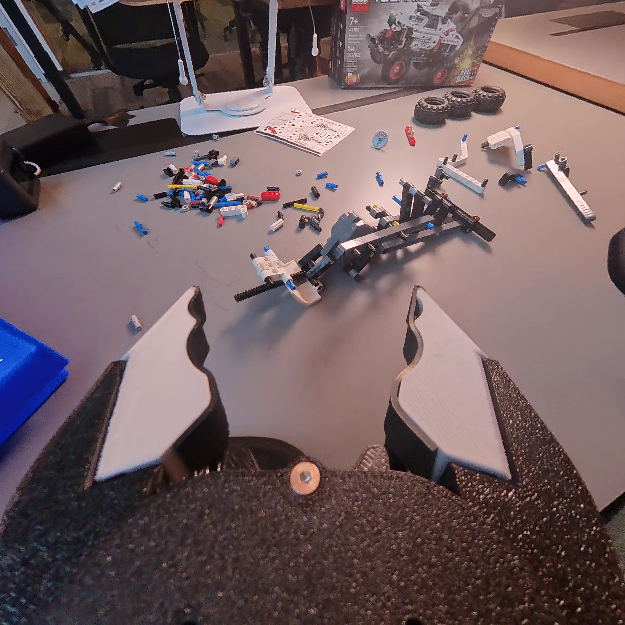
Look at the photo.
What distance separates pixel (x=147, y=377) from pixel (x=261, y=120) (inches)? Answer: approx. 20.1 inches
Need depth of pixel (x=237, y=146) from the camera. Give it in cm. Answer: approx. 41.0 centimeters
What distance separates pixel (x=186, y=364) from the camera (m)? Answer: approx. 0.083 meters
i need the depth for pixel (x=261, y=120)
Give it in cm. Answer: approx. 45.0 centimeters
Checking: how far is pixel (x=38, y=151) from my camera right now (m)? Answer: approx. 0.376 meters
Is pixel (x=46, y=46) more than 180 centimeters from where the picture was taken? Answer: yes
